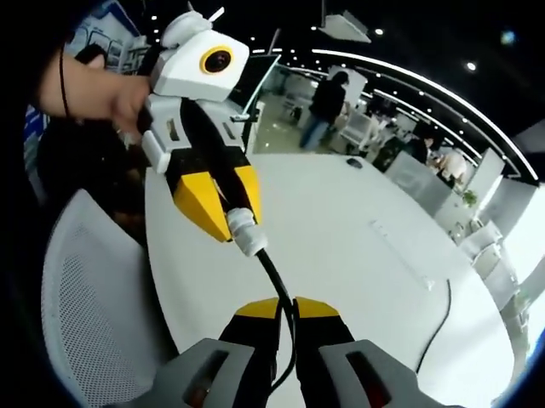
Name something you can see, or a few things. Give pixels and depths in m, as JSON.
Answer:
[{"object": "gland", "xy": [245, 232], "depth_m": 0.107}]

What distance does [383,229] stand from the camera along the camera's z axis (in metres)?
0.523

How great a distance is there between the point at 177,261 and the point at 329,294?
28.6 centimetres

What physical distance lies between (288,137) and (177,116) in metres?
3.529

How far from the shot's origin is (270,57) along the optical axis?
16.83 inches

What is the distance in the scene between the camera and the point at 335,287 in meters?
0.323

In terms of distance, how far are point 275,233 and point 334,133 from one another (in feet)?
11.242

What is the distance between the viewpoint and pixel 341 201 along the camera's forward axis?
0.573 metres

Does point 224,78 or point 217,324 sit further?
point 217,324

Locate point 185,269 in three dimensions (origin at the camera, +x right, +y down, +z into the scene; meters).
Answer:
(-0.165, 0.100, 0.270)

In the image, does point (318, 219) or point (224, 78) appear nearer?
point (224, 78)

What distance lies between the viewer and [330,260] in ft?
1.229

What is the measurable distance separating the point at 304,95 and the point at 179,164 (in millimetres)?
5010

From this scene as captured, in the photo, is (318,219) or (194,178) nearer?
(194,178)

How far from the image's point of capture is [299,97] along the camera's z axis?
4065 millimetres

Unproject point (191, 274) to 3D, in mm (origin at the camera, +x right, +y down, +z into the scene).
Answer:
(-152, 107, 267)

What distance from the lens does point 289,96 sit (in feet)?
13.886

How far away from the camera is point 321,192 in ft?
1.908
